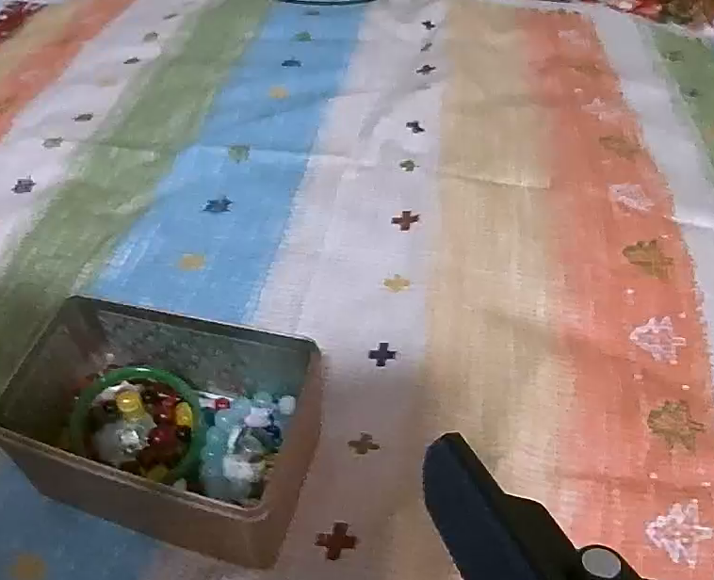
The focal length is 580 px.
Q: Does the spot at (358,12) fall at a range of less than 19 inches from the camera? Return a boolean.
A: False
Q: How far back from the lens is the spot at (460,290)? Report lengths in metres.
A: Roughly 0.367 metres from the viewpoint.
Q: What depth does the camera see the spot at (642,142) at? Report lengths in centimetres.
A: 49.1 centimetres from the camera.
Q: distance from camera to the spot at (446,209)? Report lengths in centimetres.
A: Maybe 41.5 centimetres.
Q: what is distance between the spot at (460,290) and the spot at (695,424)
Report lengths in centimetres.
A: Close to 17.7 centimetres.
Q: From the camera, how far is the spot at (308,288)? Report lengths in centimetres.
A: Approximately 36.7 centimetres.
